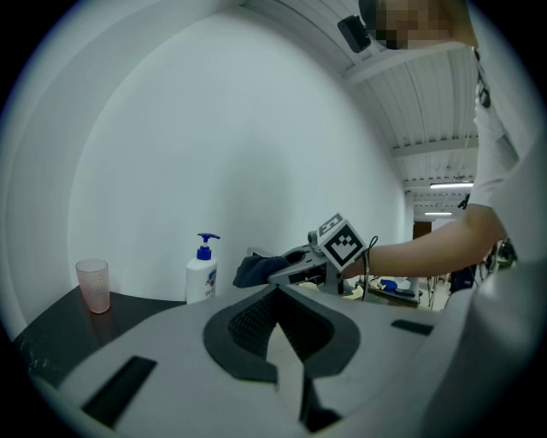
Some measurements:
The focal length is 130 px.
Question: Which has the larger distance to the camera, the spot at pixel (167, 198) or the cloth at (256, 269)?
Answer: The spot at pixel (167, 198).

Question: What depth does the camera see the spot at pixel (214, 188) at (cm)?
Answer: Roughly 33.7 centimeters.

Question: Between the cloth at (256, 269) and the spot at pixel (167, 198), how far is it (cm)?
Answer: Roughly 28.5 centimeters.

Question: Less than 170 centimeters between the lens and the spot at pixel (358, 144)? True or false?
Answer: True.

